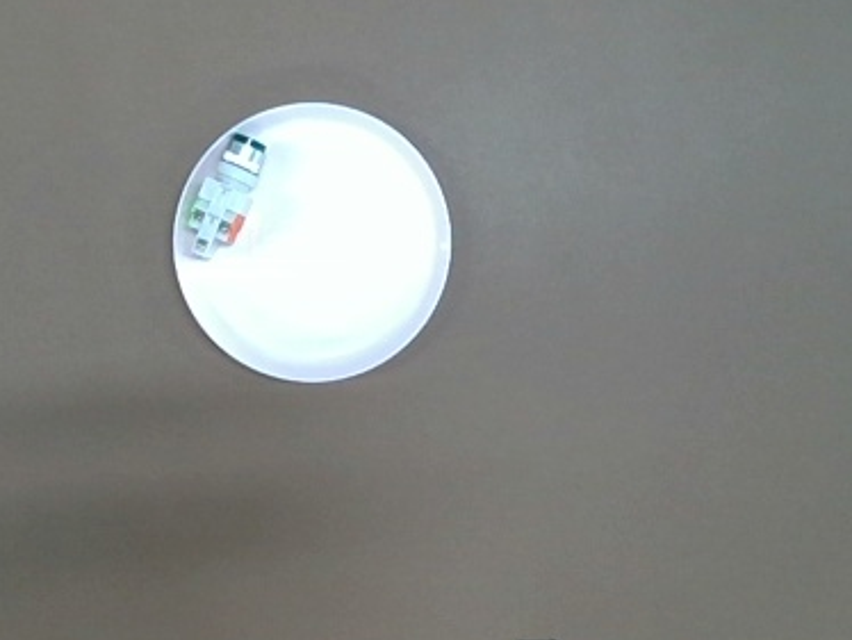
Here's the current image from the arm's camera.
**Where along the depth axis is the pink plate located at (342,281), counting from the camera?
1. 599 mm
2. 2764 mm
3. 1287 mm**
1

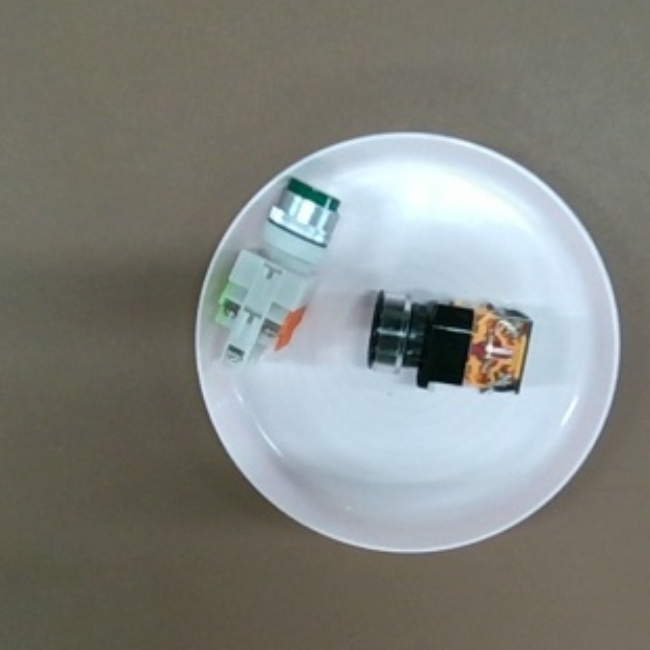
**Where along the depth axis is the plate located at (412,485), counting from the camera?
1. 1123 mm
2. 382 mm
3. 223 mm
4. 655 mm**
2

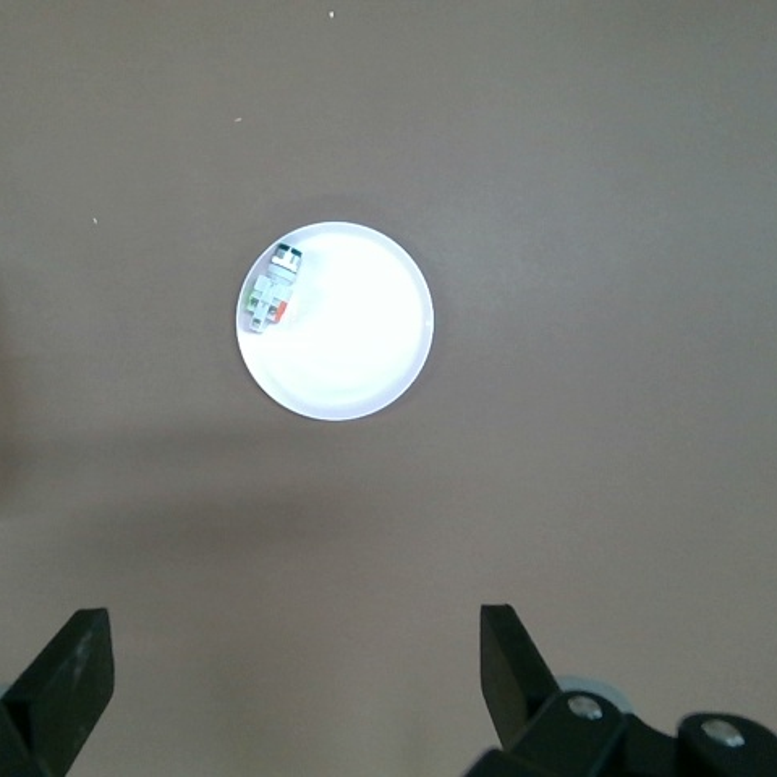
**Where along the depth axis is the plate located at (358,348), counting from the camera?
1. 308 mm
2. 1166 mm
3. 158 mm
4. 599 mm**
4

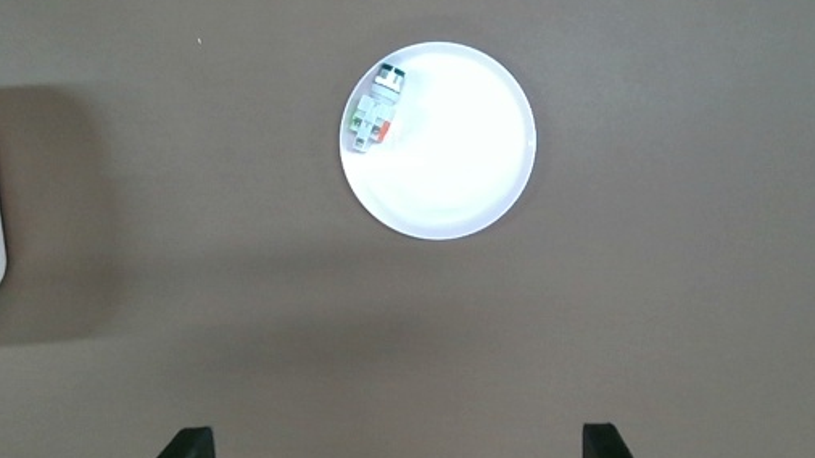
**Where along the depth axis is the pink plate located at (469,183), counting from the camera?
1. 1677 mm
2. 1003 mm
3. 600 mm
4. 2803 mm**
3

